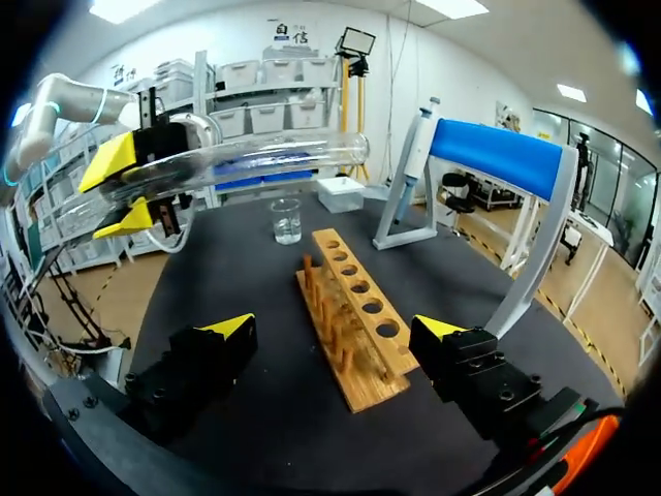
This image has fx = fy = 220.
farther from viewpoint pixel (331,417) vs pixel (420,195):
pixel (420,195)
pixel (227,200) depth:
1.95 metres
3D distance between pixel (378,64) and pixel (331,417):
2.90 metres
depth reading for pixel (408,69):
2.03 metres
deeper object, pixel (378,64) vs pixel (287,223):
pixel (378,64)
